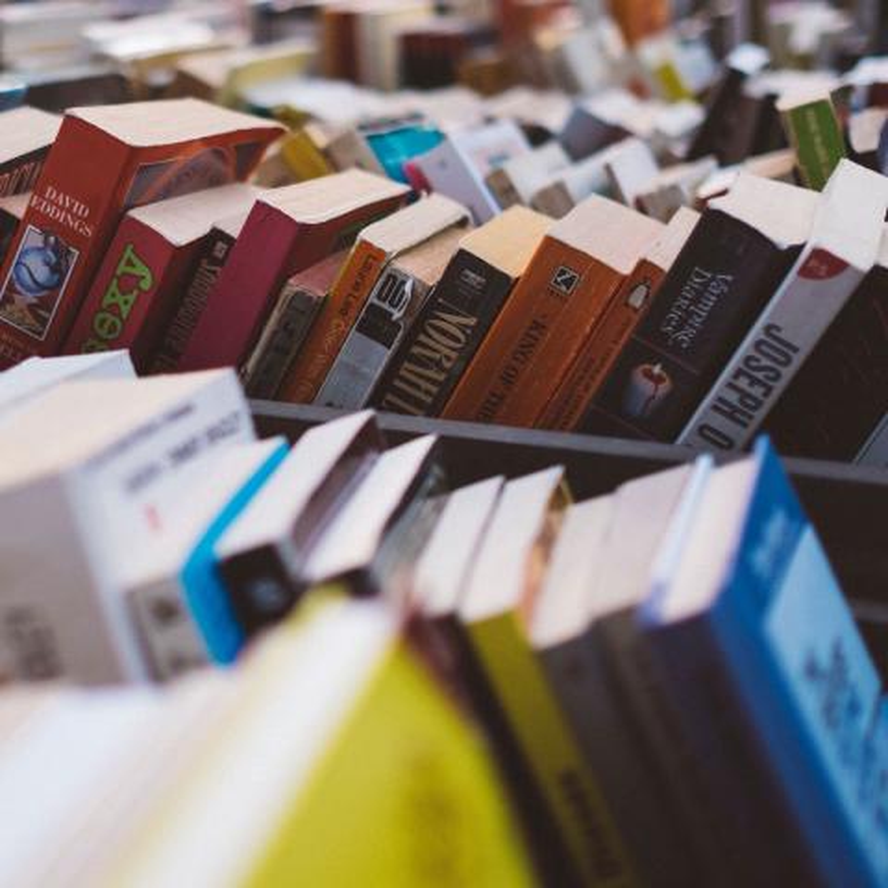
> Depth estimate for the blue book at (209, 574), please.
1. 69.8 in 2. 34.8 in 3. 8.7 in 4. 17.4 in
2
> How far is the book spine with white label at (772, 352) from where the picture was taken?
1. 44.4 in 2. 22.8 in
1
